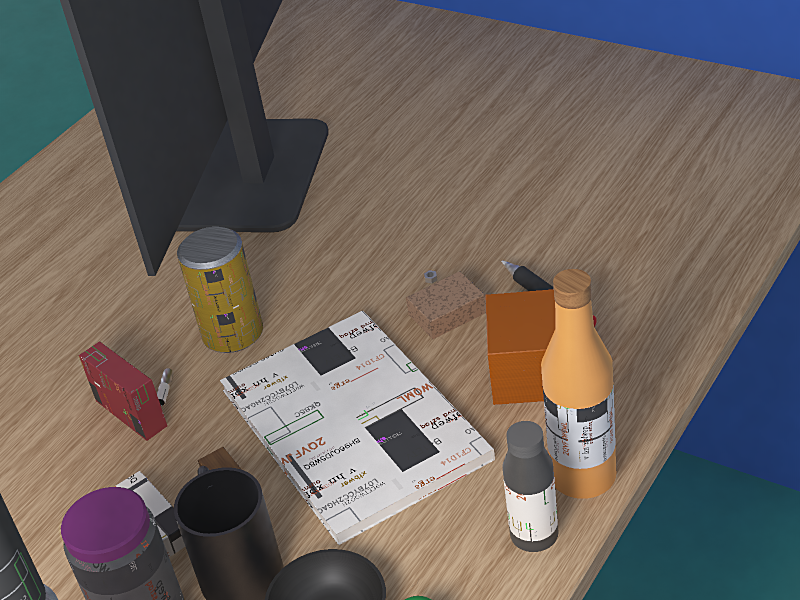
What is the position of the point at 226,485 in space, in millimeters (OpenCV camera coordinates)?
(-149, 160, 1189)

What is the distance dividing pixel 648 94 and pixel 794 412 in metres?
0.608

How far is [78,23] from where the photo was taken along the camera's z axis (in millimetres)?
1209

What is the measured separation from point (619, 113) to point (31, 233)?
0.721 metres

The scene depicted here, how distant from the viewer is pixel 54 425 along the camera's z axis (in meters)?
1.390

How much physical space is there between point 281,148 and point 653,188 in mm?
457

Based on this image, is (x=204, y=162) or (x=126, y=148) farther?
(x=204, y=162)

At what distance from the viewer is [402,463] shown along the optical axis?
127.2 cm

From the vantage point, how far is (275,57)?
6.173 ft

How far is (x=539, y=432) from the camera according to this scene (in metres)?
1.129

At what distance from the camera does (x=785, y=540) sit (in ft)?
6.817

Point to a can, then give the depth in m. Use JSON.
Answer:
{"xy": [220, 289], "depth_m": 1.379}

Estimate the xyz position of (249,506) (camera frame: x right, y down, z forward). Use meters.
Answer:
(-0.131, 0.180, 1.202)

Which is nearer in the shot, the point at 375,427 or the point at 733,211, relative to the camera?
the point at 375,427

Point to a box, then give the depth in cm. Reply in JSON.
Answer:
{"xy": [123, 390], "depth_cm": 132.2}

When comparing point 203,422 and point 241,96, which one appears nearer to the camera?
point 203,422

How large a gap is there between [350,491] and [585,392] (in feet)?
0.807

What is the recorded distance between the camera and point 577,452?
1195mm

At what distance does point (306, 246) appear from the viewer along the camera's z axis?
155.9 centimetres
